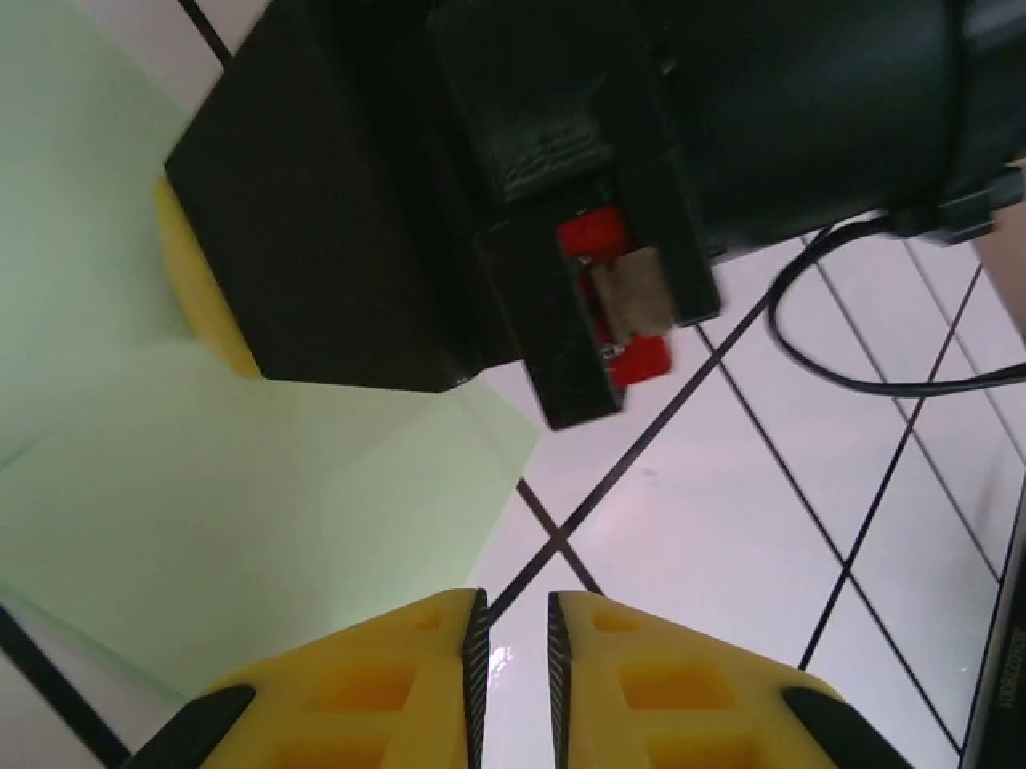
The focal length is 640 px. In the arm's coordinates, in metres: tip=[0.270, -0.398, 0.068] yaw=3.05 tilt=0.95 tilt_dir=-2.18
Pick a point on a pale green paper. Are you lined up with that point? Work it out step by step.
Pale green paper: pixel (204, 519)
Spot straight below the gripper: (366, 612)
Gap right in the image ≈ -0.036 m
Gap up in the image ≈ 0.018 m
Image right, in the arm's axes = (cos(yaw), sin(yaw)) = (cos(3.05), sin(3.05)) = (-0.996, 0.091)
Image up, in the arm's axes = (-sin(yaw), cos(yaw)) = (-0.091, -0.996)
Move = gap right × image right + gap up × image up = -0.036 × (-0.996, 0.091) + 0.018 × (-0.091, -0.996) = (0.034, -0.021) m
Goal = tip + move = (0.270, -0.398) + (0.034, -0.021) = (0.304, -0.419) m
Distance to move = √(0.034² + (-0.021)²) = 0.040 m
Lined up (within 0.02 m)? 0.040 ≥ 0.02, so no
